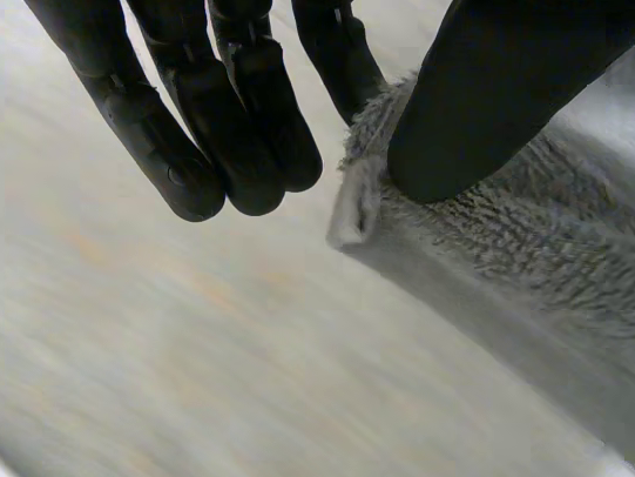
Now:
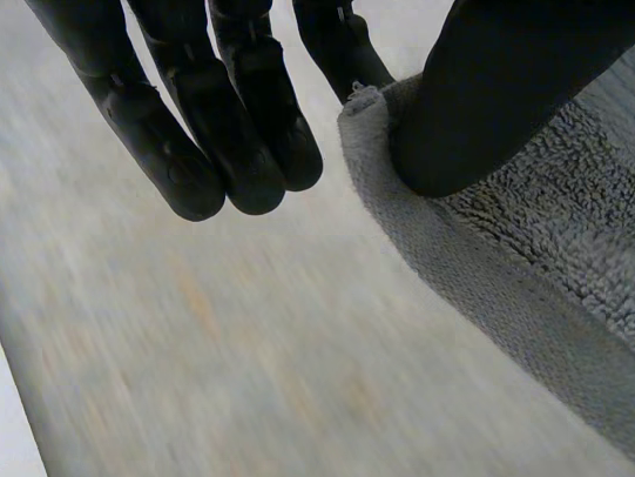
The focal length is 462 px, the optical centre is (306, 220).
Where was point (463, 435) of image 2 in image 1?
[374, 278]
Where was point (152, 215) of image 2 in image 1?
[3, 168]
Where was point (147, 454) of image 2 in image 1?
[89, 397]
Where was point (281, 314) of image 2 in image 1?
[176, 225]
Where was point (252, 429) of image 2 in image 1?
[183, 339]
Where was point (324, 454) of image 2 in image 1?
[256, 337]
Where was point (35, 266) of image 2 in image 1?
out of view
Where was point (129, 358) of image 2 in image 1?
[36, 318]
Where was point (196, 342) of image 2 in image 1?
[100, 280]
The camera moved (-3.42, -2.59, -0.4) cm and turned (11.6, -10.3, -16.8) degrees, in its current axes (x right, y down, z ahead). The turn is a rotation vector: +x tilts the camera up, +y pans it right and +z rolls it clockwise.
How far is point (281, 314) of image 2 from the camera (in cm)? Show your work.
Match in image 1: (176, 225)
Lens distortion: small
With the camera's turn undone = (176, 225) rotated by (-11.6, 10.3, 16.8) degrees = (250, 292)
Parallax in x = 250 - 281 = -31 px
Pixels from centre = 250 - 306 = -56 px
Depth = (focal length · move right - pixels from centre · move ahead) / parallax = (462 · (-3.42) - (-56) · (-0.4)) / (-31) = (-1580.04 - 22.4) / (-31) = -1602.44 / (-31) = 51.7 cm
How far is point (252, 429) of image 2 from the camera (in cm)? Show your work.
Match in image 1: (183, 339)
Lens distortion: small
With the camera's turn undone = (183, 339) rotated by (-11.6, 10.3, 16.8) degrees = (219, 407)
Parallax in x = 219 - 252 = -33 px
Pixels from centre = 219 - 306 = -87 px
Depth = (focal length · move right - pixels from centre · move ahead) / parallax = (462 · (-3.42) - (-87) · (-0.4)) / (-33) = (-1580.04 - 34.8) / (-33) = -1614.84 / (-33) = 48.9 cm
